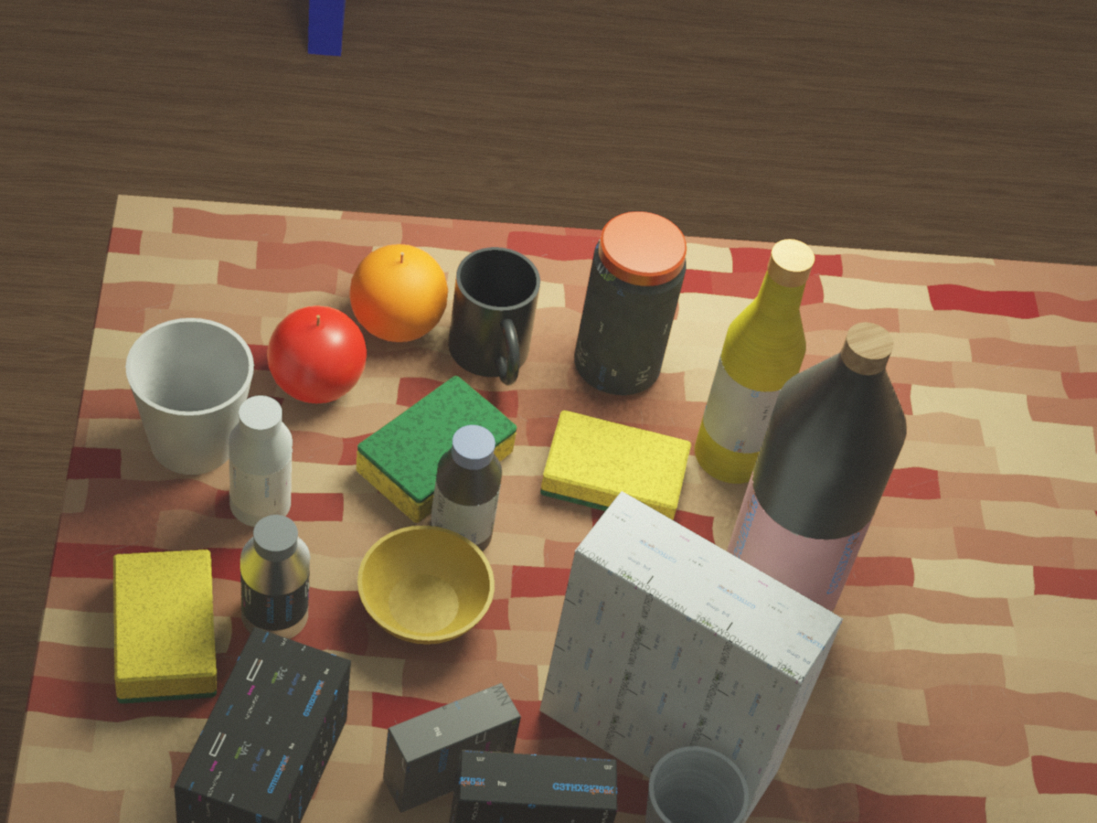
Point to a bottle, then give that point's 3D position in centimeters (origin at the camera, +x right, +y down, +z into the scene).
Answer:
[260, 462], at (-20.6, 3.6, 141.0)

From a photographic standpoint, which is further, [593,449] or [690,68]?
[690,68]

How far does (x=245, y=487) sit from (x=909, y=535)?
51.3cm

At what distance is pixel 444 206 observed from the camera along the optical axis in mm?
2565

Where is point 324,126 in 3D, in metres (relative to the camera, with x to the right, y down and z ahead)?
(-0.299, -0.379, 2.630)

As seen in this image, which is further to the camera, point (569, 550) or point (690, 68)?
point (690, 68)

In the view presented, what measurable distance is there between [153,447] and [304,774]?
1.057 ft

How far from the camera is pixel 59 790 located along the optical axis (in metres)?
1.32

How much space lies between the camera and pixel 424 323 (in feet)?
5.12

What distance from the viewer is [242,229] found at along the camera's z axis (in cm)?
165.4

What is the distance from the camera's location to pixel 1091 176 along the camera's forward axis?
108.06 inches

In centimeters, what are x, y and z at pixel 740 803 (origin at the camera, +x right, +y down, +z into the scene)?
(12.4, 25.5, 128.3)

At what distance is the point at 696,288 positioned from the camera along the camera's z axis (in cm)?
167.3

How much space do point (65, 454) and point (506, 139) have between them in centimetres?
76.1

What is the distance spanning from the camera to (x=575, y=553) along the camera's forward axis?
1.25 m

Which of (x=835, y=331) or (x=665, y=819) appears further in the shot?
(x=835, y=331)

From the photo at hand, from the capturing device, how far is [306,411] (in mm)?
1543

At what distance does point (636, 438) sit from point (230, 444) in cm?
31.7
